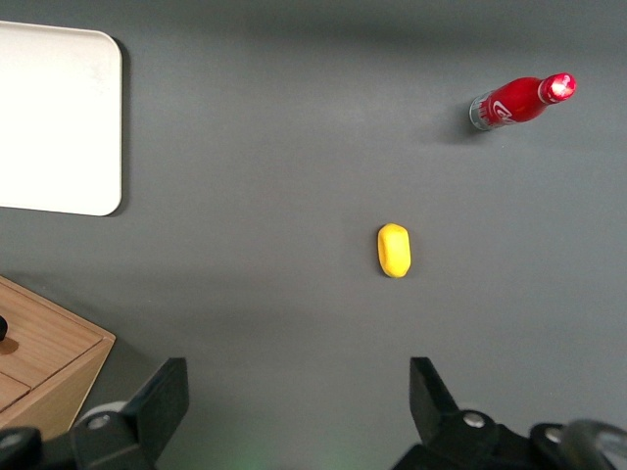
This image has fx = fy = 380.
depth of the surface at [152, 399] - 11 cm
the surface at [111, 355] range from camera - 63 cm
camera range to the surface at [276, 55] - 54 cm
the surface at [317, 270] depth value - 60 cm
camera range to the surface at [592, 111] - 56 cm
depth reading for the surface at [27, 399] - 43 cm
depth to the surface at [367, 275] - 60 cm
the surface at [111, 355]–the surface at [317, 270] distance - 38 cm
